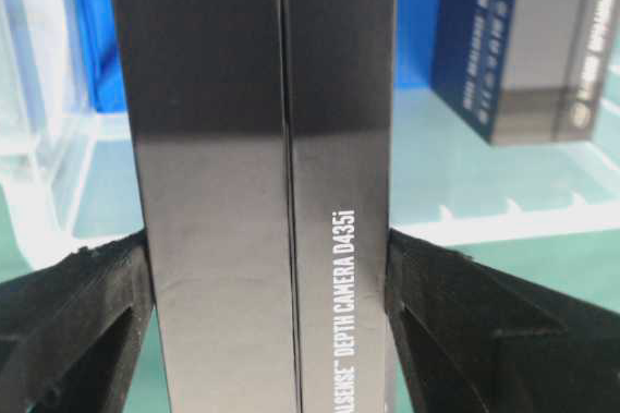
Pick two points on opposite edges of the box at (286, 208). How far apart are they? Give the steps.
Actual size ≈ 5.1 cm
Edge pixels: (143, 208), (388, 208)
Size in pixels = 388 − 143 = 245 px
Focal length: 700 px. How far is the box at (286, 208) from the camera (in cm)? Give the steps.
Depth = focal length × actual size / size in pixels = 700 × 5.1 / 245 = 14.6 cm
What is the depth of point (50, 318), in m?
0.106
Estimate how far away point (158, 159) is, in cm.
14.1
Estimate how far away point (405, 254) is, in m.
0.140
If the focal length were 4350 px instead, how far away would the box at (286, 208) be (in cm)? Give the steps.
Depth = focal length × actual size / size in pixels = 4350 × 5.1 / 245 = 90.6 cm
